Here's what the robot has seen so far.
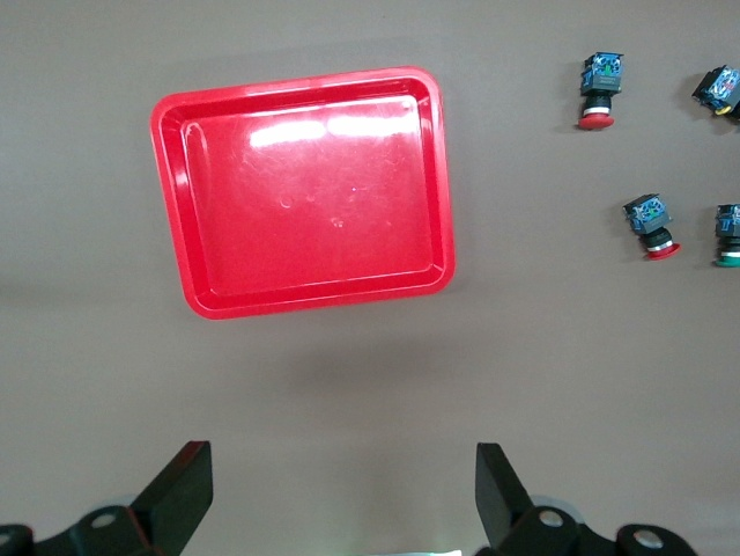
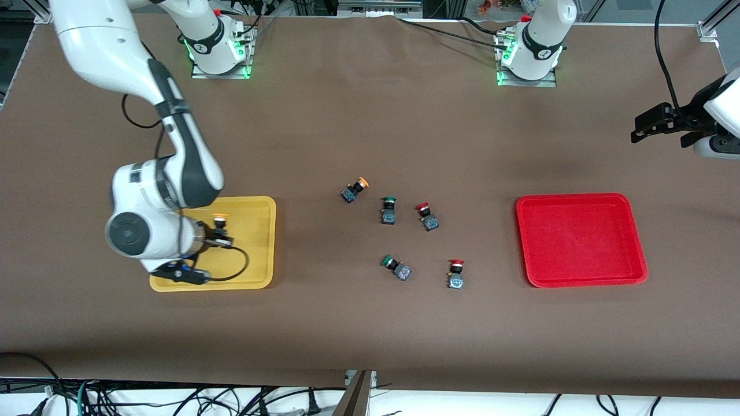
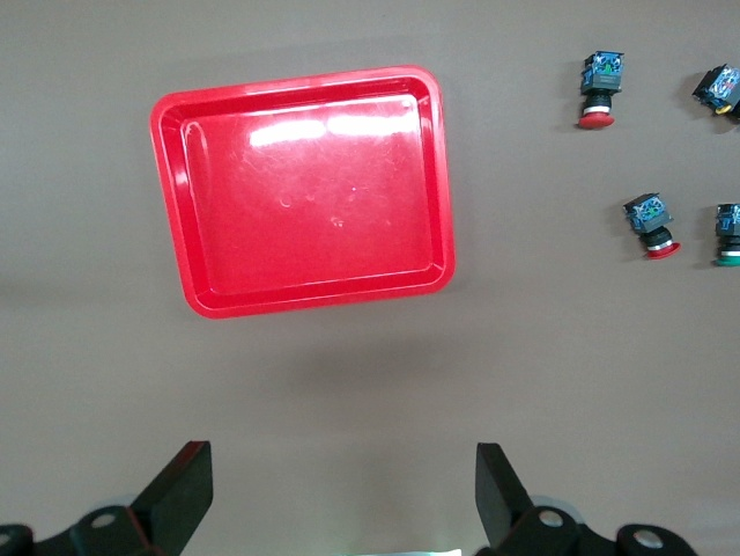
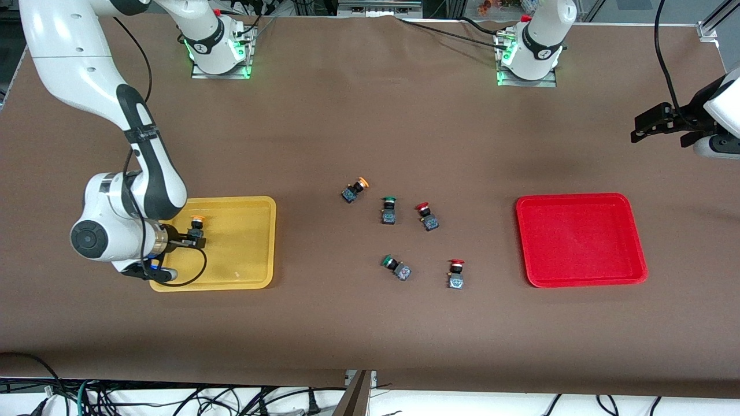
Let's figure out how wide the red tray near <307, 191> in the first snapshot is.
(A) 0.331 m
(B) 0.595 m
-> A
